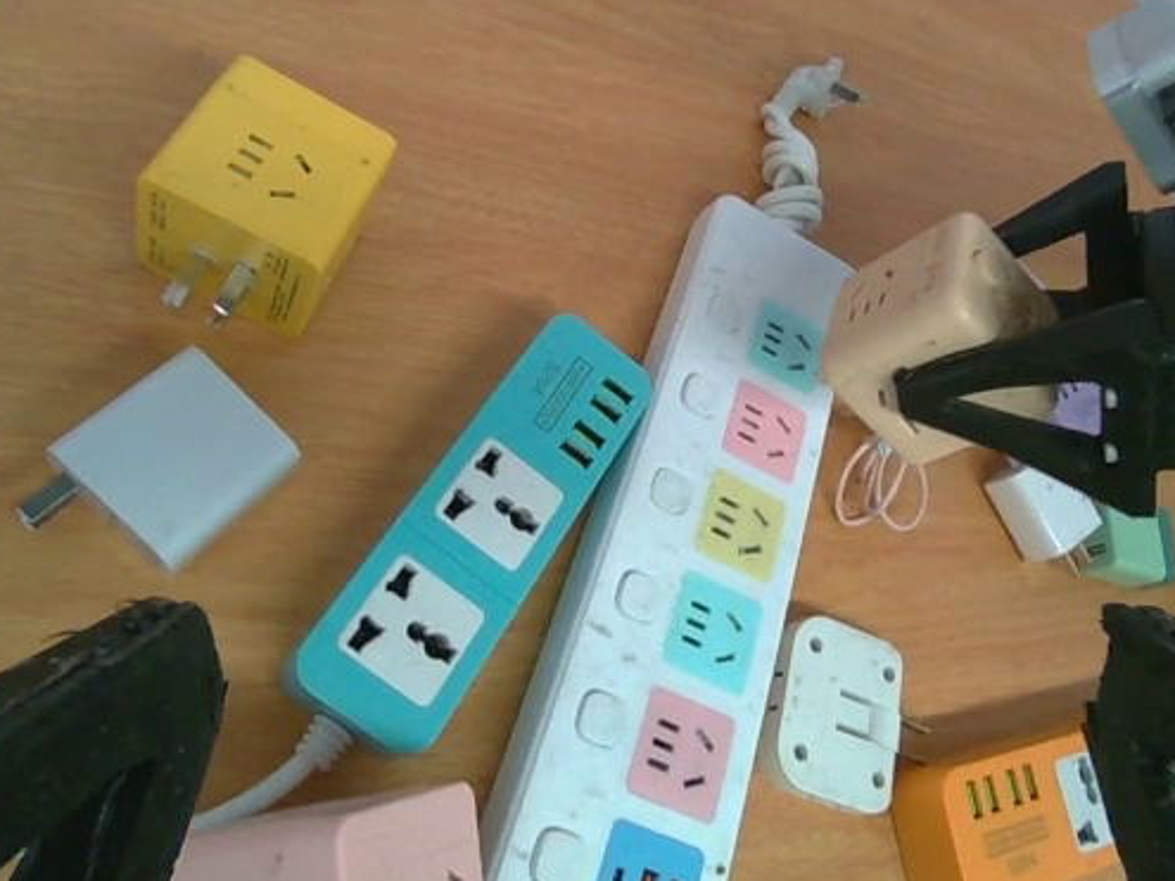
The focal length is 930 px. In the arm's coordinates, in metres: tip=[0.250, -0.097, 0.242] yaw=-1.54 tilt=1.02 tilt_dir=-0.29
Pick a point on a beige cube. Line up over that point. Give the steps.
Beige cube: at (929, 312)
Where the gripper would land: (296, 756)
Offset right in the image ≈ 0.145 m
Offset up in the image ≈ 0.127 m
Image right, in the arm's axes = (cos(yaw), sin(yaw)) = (cos(-1.54), sin(-1.54)) = (0.031, -1.000)
Image up, in the arm's axes = (-sin(yaw), cos(yaw)) = (1.000, 0.031)
Move = offset right * image right + offset up * image up = 0.145 * (0.031, -1.000) + 0.127 * (1.000, 0.031) = (0.131, -0.141) m
Goal = tip + move = (0.250, -0.097) + (0.131, -0.141) = (0.381, -0.238) m
Distance to move = sqrt(0.131^2 + (-0.141)^2) = 0.192 m
Lined up to begin with (within 0.02 m)? 0.192 >= 0.02, so no
